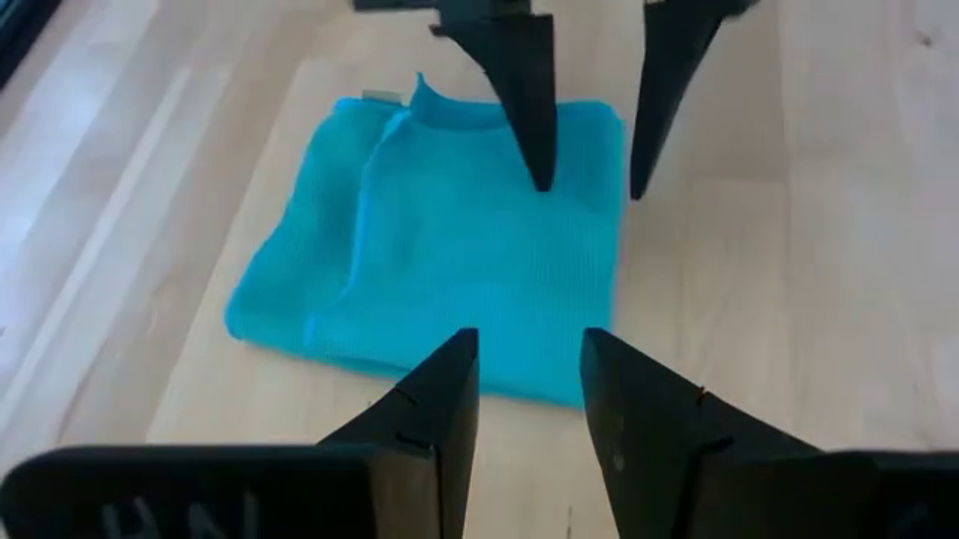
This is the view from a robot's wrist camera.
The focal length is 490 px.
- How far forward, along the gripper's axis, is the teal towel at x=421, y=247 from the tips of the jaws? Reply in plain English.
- Looking down the gripper's axis, the fingertips are behind the teal towel at x=421, y=247 by 12.9 cm.
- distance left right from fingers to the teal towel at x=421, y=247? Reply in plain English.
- In the left-right direction, the teal towel at x=421, y=247 is displaced from the claw by 4.1 cm to the left.
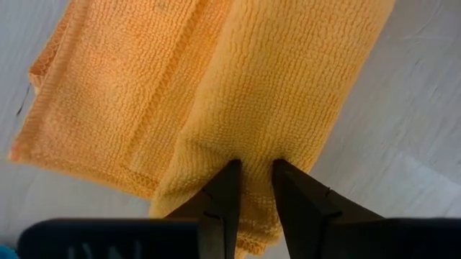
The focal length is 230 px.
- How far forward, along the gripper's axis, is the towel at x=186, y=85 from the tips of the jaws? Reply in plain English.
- Looking down the gripper's axis, the fingertips are behind the towel at x=186, y=85 by 1.4 cm.
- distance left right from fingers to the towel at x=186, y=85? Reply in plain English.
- In the left-right direction, the towel at x=186, y=85 is displaced from the claw by 3.2 cm to the left.
